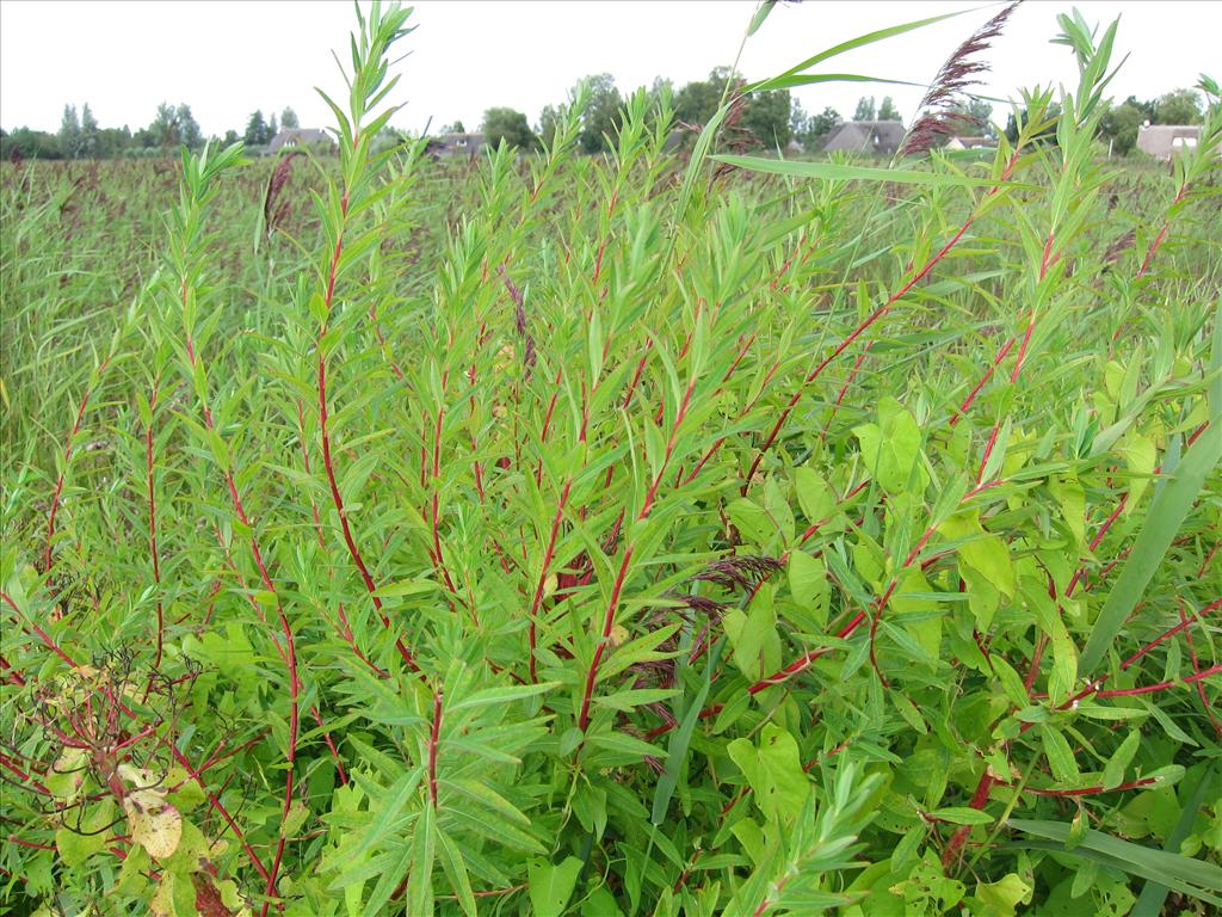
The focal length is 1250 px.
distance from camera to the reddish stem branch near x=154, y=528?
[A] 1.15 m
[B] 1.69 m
B
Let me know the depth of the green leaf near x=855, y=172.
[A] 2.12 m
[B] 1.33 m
B
